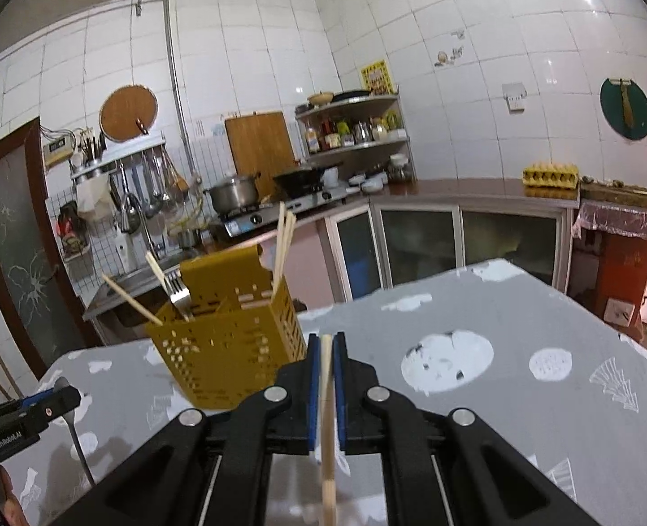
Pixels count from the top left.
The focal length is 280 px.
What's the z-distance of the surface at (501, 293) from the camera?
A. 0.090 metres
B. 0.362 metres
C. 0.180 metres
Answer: B. 0.362 metres
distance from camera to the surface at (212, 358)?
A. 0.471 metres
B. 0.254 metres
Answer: B. 0.254 metres
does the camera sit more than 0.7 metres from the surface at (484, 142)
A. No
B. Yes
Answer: B. Yes
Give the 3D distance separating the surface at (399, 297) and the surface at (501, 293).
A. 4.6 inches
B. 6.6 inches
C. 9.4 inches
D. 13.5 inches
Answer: B. 6.6 inches
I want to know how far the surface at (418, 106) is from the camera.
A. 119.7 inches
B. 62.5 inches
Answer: B. 62.5 inches
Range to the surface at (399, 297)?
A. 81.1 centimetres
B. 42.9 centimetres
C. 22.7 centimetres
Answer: B. 42.9 centimetres
